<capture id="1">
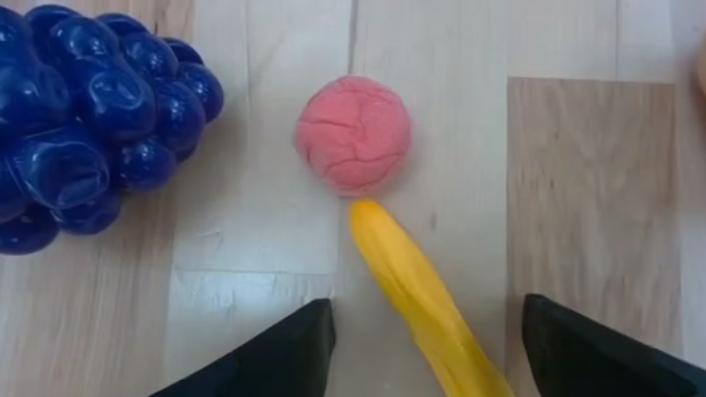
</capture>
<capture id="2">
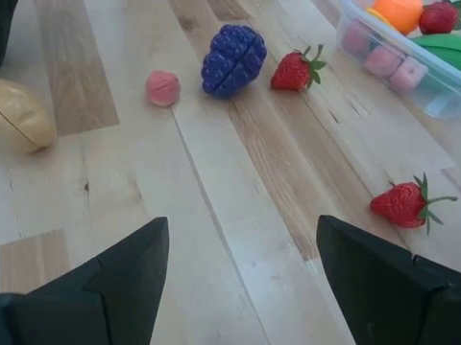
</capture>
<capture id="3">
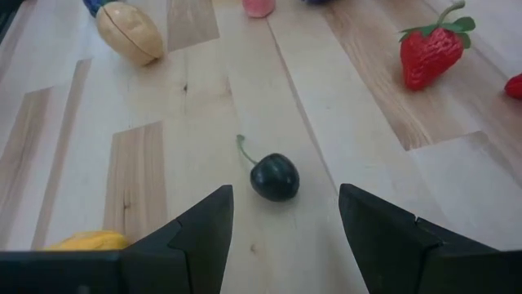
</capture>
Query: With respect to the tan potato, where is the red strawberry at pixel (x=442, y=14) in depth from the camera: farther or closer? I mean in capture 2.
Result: farther
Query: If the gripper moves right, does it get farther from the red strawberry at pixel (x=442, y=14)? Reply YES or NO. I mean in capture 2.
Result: NO
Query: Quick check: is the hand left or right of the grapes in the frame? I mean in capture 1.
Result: right
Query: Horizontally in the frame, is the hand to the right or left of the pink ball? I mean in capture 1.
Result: right
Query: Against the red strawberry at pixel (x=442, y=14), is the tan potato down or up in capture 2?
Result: down
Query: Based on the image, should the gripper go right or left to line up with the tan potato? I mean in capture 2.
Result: left
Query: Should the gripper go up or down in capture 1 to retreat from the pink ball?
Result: down
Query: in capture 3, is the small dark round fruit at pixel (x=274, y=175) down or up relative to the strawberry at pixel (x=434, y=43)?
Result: down
